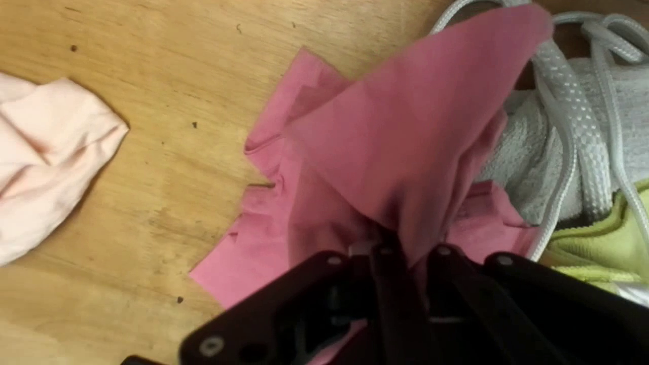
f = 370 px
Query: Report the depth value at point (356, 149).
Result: 16.5 centimeters
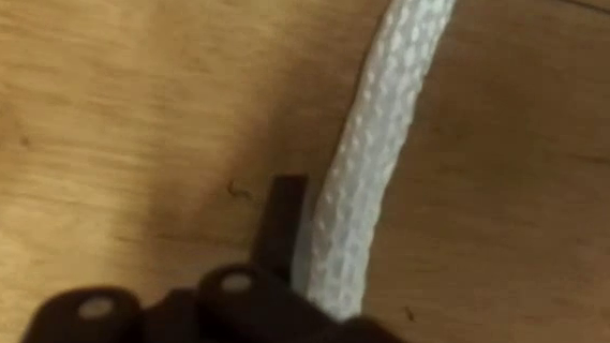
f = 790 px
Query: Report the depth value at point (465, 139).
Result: 17.9 centimeters
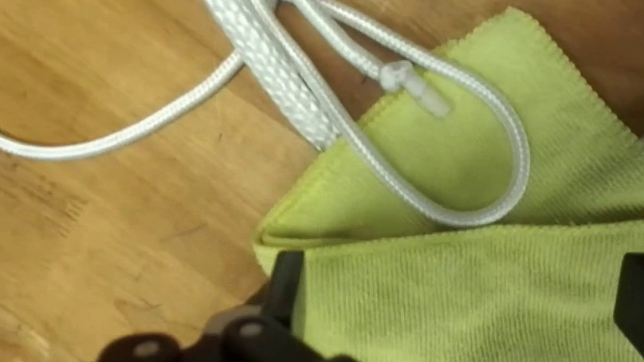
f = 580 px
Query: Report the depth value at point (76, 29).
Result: 24.8 centimeters
